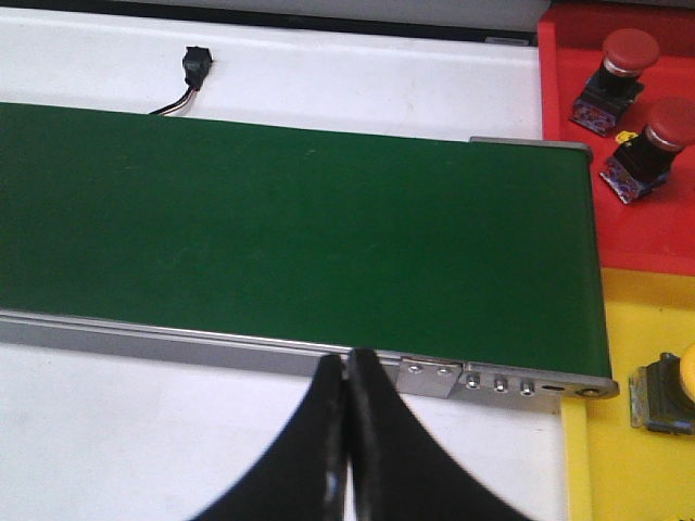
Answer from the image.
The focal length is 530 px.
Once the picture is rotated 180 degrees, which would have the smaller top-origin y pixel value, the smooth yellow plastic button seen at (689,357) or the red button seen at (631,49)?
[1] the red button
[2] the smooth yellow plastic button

2

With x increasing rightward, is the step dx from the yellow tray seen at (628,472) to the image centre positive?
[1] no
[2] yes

1

